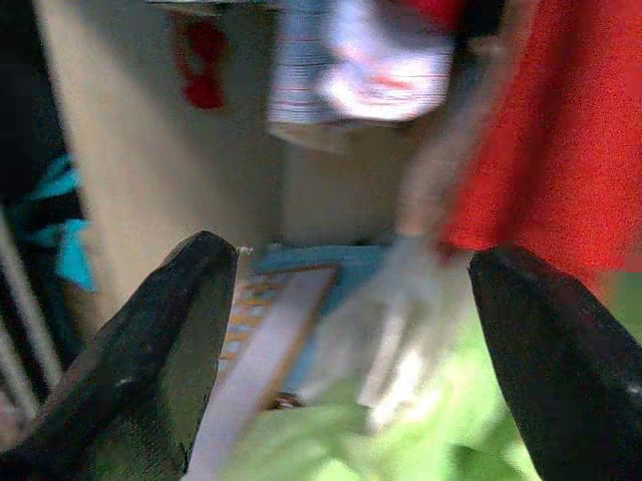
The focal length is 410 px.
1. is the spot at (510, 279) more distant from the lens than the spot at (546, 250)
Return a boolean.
False
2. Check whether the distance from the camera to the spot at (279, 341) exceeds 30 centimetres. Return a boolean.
True
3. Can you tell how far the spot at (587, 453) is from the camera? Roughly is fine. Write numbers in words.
Six centimetres.
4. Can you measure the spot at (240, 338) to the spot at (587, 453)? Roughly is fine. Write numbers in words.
Sixty centimetres.
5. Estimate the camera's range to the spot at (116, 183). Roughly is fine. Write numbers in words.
Forty-nine centimetres.
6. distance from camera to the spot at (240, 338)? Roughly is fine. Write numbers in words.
Sixty-two centimetres.
